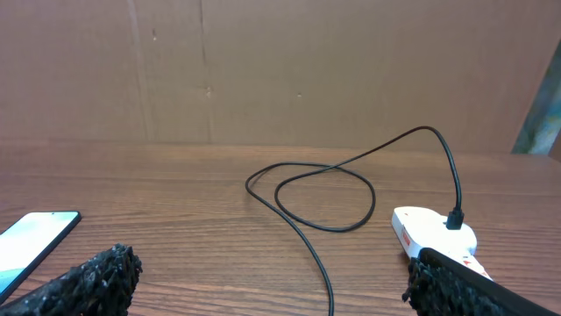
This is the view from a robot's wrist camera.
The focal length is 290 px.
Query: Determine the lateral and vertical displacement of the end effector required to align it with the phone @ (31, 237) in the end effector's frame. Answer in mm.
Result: Left 309 mm, down 166 mm.
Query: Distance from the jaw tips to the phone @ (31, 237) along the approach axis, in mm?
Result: 204 mm.
